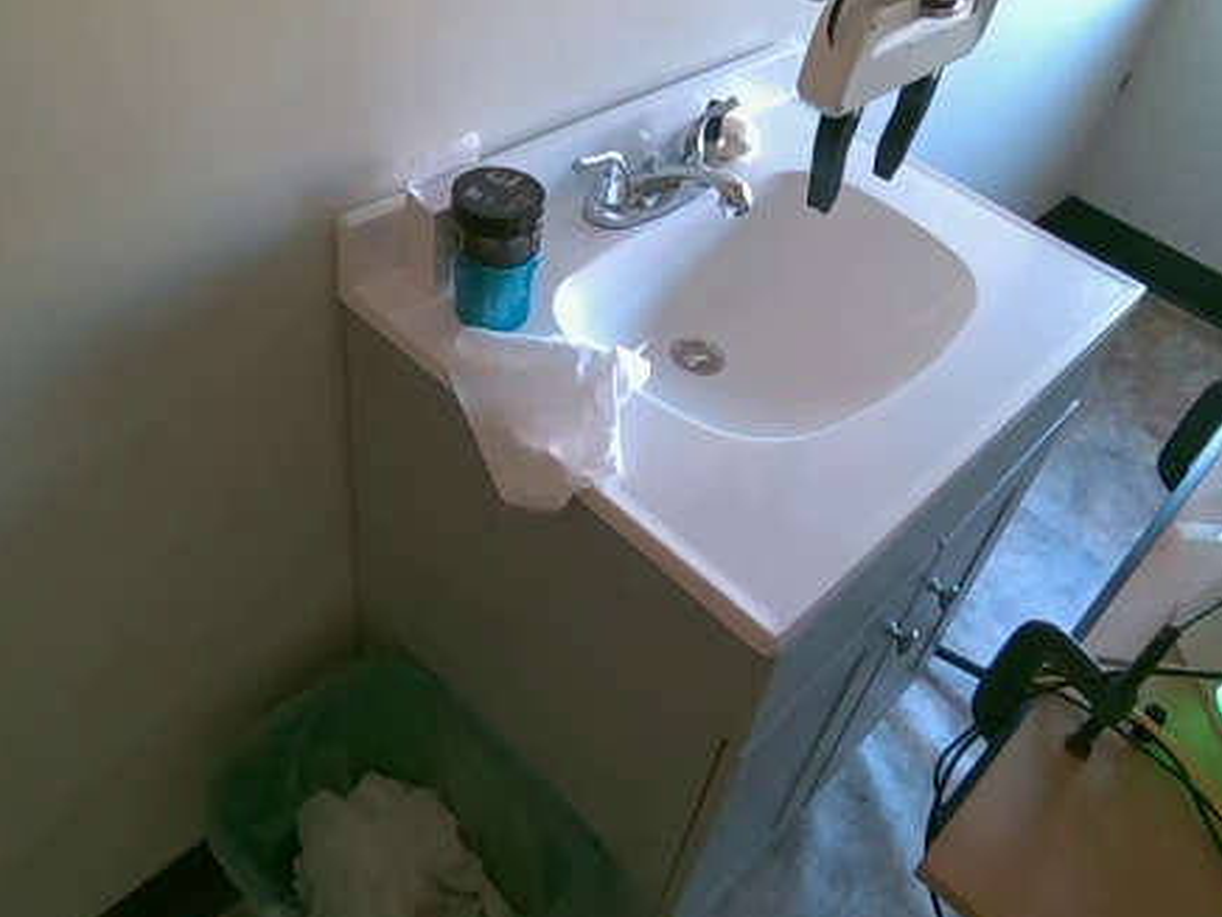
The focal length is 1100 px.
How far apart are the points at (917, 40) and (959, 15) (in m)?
0.059
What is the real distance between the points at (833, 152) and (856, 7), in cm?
11.9
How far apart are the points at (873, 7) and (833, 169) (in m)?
0.133
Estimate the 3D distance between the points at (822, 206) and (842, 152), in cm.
5.3
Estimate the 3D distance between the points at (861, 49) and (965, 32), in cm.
15.0
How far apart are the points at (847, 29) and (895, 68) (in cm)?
7.4
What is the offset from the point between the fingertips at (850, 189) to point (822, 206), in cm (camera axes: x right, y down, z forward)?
-2.8, 1.8, -3.4
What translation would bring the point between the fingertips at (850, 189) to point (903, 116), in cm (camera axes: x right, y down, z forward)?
3.8, -5.4, -1.3
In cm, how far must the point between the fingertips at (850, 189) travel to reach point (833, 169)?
6.8
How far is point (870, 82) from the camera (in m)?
0.738
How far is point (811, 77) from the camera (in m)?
0.722
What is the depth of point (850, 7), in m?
0.692
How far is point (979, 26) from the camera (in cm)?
81.8
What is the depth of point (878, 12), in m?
0.694
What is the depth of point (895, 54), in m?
0.743
